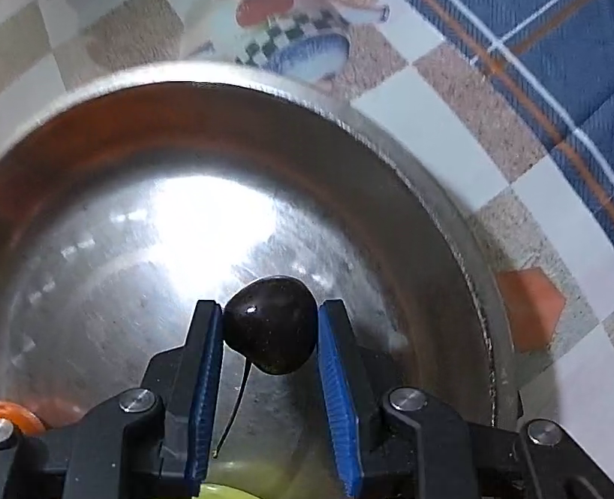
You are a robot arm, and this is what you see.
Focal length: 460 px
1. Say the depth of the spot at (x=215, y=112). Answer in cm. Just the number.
15
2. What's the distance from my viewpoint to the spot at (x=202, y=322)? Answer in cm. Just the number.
11
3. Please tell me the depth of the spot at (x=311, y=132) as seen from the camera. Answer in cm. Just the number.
14
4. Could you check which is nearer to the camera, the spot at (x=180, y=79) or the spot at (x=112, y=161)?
spot at (x=180, y=79)
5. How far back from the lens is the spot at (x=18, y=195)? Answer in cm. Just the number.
16
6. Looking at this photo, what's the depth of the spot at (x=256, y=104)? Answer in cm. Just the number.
14
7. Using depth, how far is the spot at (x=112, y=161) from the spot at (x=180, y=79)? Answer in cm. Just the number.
5
